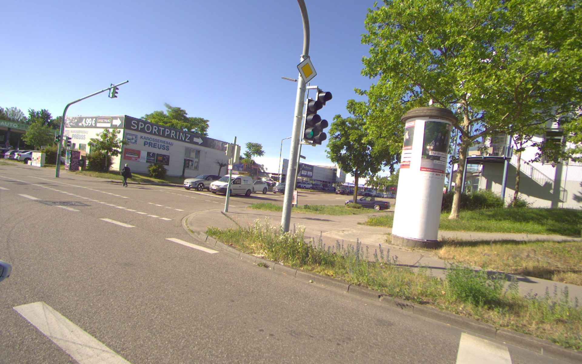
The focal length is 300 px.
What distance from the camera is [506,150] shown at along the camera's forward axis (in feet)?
84.8

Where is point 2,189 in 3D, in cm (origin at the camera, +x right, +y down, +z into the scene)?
(-1235, -4, 1275)

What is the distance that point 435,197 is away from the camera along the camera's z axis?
8983 millimetres

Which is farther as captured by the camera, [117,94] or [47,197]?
[117,94]

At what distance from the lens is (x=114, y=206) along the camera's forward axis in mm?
11963

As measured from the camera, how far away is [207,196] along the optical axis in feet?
73.4

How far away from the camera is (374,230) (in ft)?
40.8

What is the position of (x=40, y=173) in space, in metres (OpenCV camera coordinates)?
(-21.95, -1.42, 26.10)

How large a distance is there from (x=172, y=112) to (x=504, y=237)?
6718 centimetres

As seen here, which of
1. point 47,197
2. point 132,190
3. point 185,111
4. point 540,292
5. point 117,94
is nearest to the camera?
point 540,292

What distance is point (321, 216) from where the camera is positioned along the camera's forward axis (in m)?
16.7

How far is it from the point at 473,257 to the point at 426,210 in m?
1.71

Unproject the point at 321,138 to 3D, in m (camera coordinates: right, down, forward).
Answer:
(0.64, -1.08, 6.51)

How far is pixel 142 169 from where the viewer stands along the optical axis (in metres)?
35.7

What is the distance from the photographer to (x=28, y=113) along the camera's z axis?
3066 inches

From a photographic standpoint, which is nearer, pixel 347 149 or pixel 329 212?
pixel 329 212

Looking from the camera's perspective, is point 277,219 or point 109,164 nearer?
point 277,219

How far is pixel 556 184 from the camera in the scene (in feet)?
85.6

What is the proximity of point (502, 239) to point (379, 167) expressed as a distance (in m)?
15.4

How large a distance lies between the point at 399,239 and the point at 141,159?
111 feet

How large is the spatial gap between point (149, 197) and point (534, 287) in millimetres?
16856

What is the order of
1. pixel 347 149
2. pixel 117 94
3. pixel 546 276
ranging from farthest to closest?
pixel 347 149 → pixel 117 94 → pixel 546 276

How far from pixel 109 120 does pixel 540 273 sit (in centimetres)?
3972
